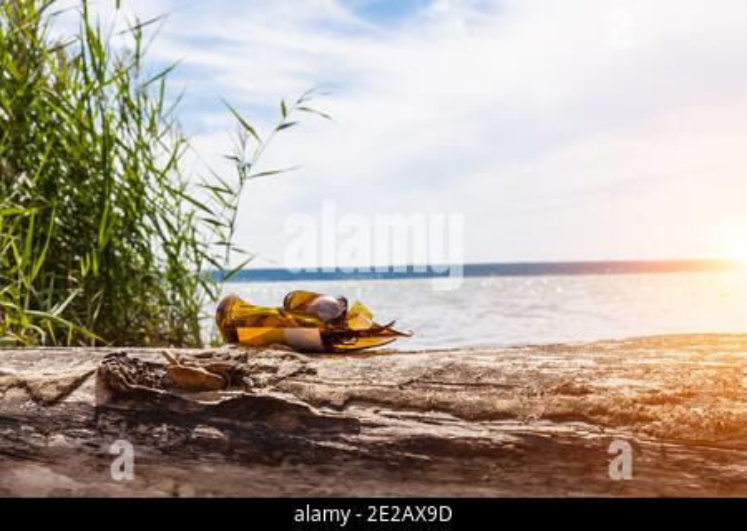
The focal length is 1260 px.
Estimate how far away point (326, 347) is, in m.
1.15
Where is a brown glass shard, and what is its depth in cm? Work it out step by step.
Pixel: (304, 324)
Endpoints: (216, 317), (410, 332)
Apparent size = √((410 - 216)² + (332 - 317)²) = 195 px
Real size ≈ 18.0 cm
Depth = focal length × real size / apparent size = 1260 × 18.0 / 195 = 116.3 cm
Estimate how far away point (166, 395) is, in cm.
97.5
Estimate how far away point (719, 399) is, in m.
0.95
